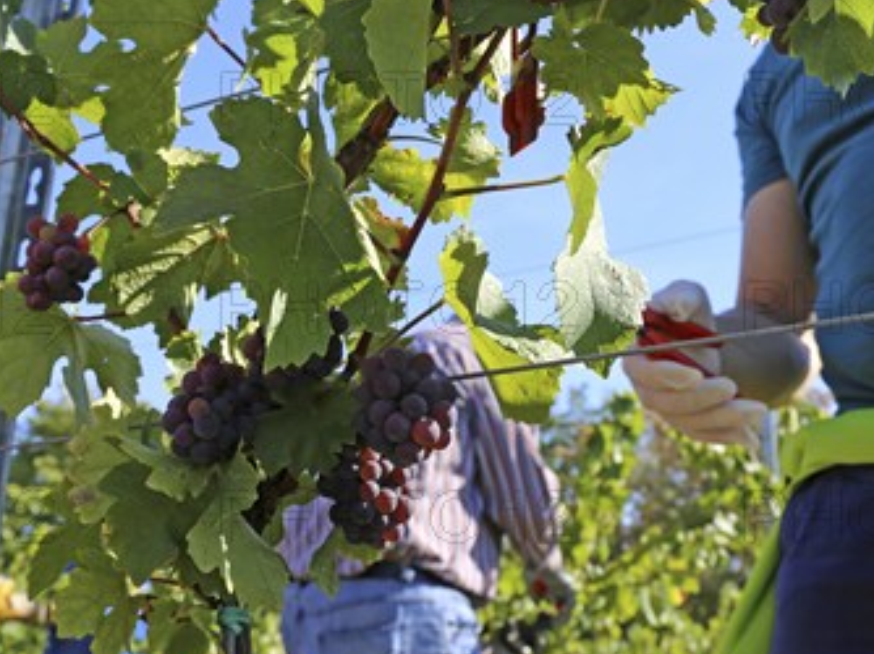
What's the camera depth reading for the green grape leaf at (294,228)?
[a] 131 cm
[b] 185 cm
a
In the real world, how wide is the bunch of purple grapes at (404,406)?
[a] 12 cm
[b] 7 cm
b
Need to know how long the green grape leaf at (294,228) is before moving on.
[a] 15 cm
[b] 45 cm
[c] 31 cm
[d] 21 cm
a
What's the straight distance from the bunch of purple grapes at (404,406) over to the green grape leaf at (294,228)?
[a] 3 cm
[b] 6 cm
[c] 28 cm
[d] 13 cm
d
